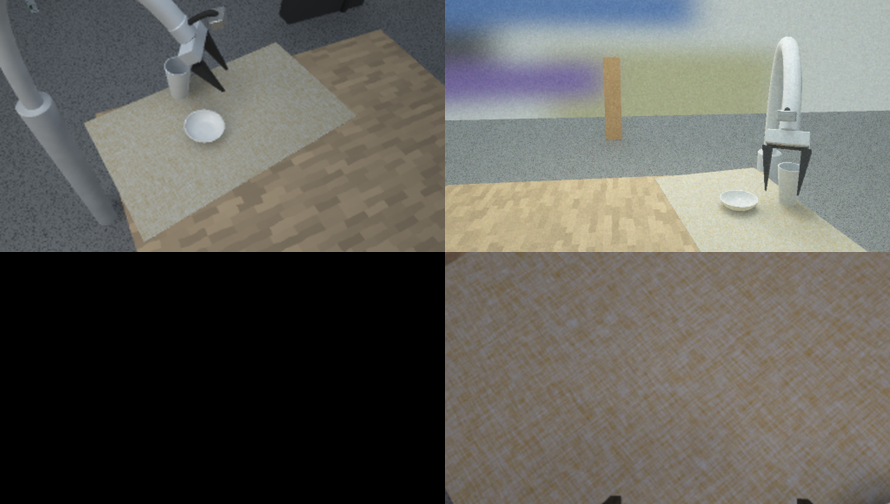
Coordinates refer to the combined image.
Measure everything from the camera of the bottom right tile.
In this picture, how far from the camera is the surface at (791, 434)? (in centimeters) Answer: 26.6 centimeters.
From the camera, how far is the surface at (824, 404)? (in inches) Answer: 10.7 inches.
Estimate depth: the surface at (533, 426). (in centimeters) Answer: 29.3 centimeters.
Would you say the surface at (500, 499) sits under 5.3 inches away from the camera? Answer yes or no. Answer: No.
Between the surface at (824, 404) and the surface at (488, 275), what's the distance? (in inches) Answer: 11.2 inches.
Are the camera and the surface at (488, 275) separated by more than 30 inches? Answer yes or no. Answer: No.
